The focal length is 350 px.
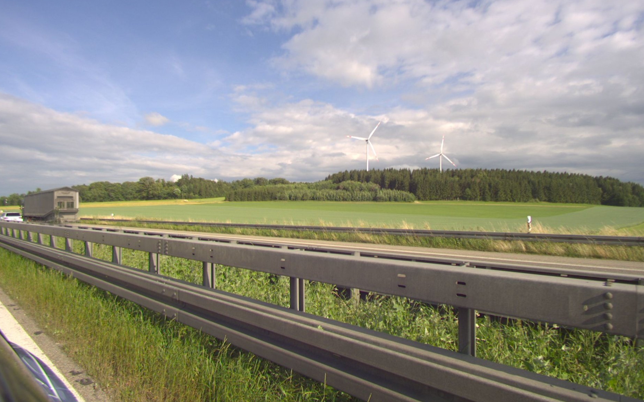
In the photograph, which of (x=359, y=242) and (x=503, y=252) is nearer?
(x=503, y=252)

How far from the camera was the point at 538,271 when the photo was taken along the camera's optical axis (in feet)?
29.8

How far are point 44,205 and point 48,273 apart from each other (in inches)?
1758

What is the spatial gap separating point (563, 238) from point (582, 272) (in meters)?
4.57

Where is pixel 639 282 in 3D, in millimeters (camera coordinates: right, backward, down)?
(7093, -7786, 1778)

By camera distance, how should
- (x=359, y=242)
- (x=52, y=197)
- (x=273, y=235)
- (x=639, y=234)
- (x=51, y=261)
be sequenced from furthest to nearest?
(x=52, y=197) → (x=273, y=235) → (x=359, y=242) → (x=639, y=234) → (x=51, y=261)

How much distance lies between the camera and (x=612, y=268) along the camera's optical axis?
31.1 feet

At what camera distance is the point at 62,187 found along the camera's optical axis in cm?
4024

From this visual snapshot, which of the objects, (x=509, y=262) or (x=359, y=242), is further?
(x=359, y=242)

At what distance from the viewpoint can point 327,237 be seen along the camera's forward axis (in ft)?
65.0

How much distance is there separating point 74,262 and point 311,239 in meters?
15.3

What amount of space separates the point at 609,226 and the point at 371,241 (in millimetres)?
9437

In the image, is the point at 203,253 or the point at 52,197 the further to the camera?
the point at 52,197

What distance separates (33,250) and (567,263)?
44.5 feet

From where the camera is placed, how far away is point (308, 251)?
1394cm

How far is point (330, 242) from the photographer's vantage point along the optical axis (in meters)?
18.2

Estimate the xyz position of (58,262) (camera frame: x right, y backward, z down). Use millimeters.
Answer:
(-4708, -6120, 1071)

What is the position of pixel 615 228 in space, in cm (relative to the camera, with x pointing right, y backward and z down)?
(1003, -1191, 91)

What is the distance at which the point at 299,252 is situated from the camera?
1362 centimetres

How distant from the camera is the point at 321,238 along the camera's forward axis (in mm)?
20029

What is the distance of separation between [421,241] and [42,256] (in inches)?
548

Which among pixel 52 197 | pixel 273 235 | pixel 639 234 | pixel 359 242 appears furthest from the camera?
pixel 52 197

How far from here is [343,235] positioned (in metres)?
19.2
